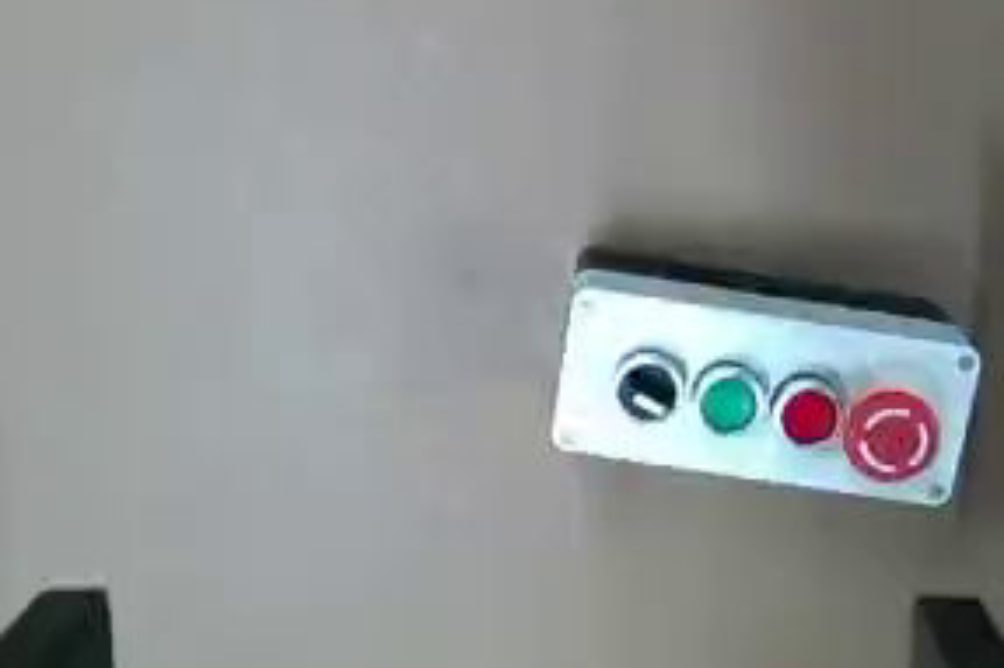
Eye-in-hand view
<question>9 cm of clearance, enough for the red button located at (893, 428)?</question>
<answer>yes</answer>
